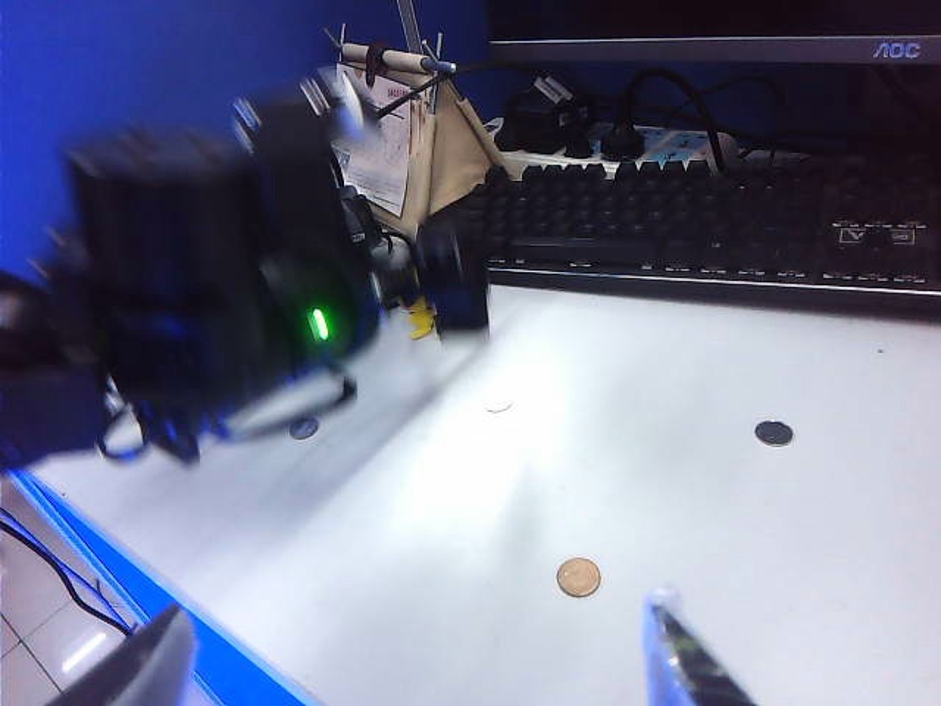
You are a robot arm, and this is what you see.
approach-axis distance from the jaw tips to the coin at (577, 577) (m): 0.154
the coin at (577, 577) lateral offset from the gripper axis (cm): right 5.2
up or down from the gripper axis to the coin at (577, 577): down
